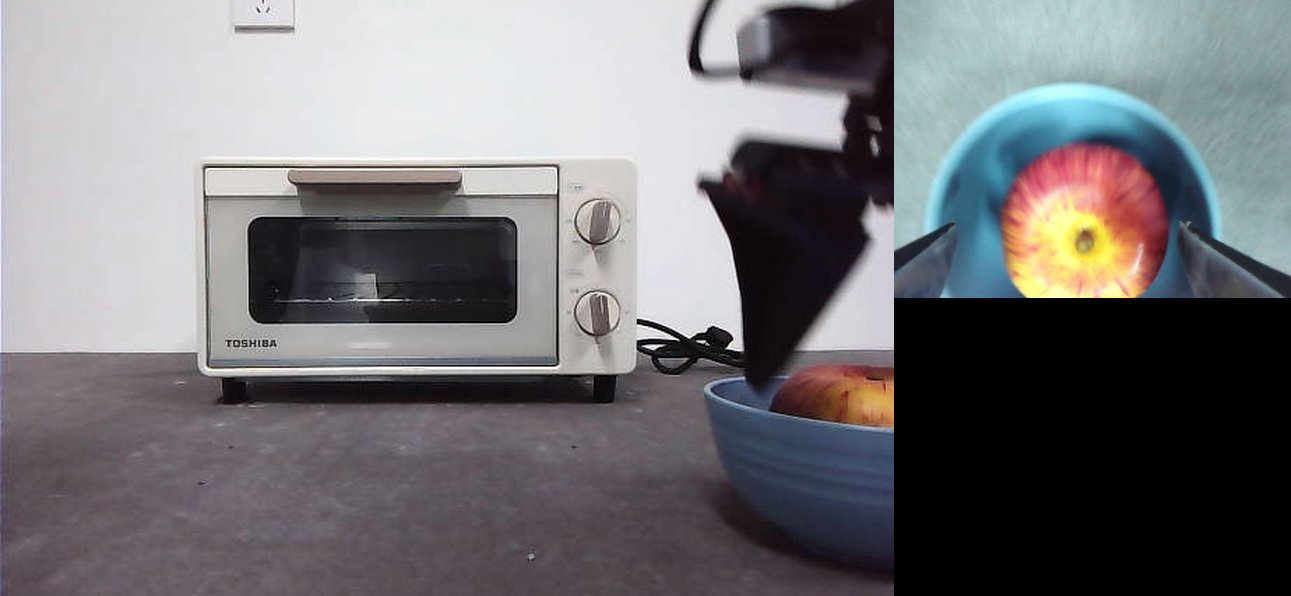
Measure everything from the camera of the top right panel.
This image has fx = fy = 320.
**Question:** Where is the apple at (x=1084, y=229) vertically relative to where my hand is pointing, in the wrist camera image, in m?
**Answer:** Up by 0.006 m

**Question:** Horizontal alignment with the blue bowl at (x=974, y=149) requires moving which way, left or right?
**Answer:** Left

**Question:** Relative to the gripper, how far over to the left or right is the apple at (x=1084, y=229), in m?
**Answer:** Right by 0.005 m

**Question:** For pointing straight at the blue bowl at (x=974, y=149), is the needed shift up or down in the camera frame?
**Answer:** Up

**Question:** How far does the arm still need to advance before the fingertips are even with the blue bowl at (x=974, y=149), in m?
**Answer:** Roughly 0.020 m

